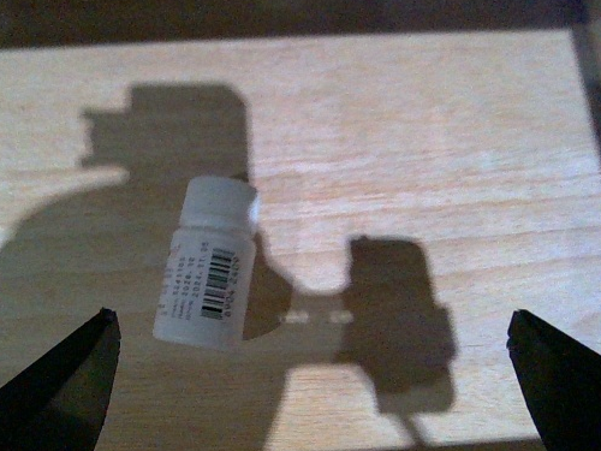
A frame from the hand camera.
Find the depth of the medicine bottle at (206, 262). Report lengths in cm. About 15.2 cm
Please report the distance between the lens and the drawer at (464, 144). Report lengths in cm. About 20.2 cm
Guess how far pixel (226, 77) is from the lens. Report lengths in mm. About 202 mm
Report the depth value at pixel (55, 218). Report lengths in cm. About 18.2 cm
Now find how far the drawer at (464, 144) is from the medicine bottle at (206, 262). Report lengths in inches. About 4.7 in
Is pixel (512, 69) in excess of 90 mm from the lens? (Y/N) Y
